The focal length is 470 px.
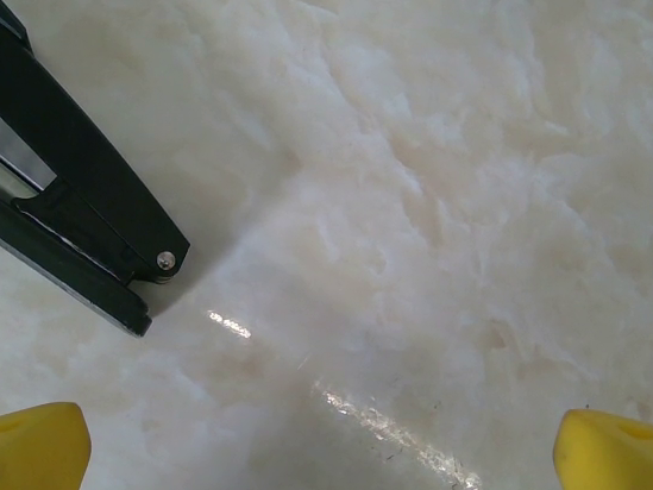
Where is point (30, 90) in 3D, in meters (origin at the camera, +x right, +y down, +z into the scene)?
(-0.091, -0.047, 0.142)

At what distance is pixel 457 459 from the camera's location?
20.2 cm

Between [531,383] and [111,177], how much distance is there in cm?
19.7

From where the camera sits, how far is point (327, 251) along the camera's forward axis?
7.58 inches

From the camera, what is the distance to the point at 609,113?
0.244m

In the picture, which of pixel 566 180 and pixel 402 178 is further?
pixel 566 180

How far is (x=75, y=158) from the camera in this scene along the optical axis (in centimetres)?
14.3

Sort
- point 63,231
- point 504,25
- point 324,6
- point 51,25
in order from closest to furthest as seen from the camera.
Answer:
point 63,231 < point 51,25 < point 324,6 < point 504,25

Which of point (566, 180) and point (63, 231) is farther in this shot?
point (566, 180)

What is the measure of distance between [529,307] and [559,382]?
3.9cm

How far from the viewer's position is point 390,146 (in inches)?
8.07

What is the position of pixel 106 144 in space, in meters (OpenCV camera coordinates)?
(-0.070, -0.032, 0.148)

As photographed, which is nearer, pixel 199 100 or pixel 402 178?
pixel 199 100

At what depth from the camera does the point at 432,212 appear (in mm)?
208

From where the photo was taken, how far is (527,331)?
21.8 cm

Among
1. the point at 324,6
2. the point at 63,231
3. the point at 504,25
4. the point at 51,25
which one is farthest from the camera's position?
the point at 504,25

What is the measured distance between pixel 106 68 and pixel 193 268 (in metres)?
0.081

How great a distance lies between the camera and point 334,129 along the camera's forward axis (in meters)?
0.198

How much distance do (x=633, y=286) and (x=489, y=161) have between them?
0.338ft

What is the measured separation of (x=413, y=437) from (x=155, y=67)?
0.182 metres

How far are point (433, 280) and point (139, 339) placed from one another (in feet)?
0.402

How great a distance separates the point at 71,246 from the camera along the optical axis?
5.44 inches

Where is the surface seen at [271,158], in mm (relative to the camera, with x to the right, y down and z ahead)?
(-22, -35, 189)
